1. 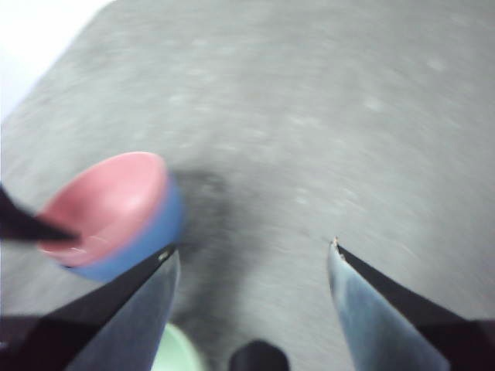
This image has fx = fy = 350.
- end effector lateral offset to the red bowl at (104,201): 174 mm left.
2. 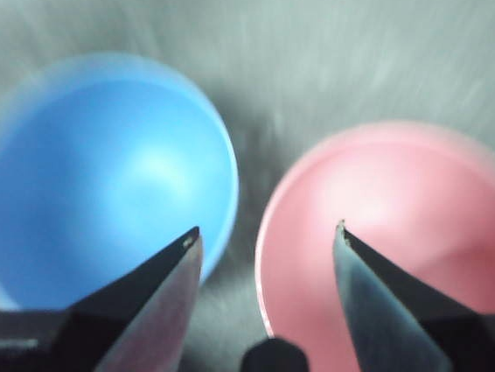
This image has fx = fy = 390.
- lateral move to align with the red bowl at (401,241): 88 mm right.
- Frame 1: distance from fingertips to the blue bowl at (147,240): 214 mm.
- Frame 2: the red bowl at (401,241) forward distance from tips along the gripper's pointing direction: 108 mm.
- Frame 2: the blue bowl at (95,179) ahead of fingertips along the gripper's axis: 128 mm.
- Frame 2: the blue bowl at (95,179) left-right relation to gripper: Left.
